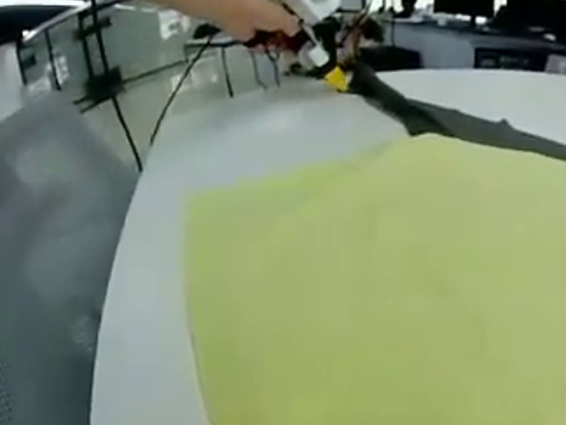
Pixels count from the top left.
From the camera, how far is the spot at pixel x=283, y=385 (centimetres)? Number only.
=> 16.2
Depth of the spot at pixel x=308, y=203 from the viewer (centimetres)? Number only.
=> 30.0
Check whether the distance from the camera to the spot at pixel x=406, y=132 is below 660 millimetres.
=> yep
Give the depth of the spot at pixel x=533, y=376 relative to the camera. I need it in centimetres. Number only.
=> 13.1
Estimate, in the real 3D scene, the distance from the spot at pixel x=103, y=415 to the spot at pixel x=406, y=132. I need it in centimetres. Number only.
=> 39.9
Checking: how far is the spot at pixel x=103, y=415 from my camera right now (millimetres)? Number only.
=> 168
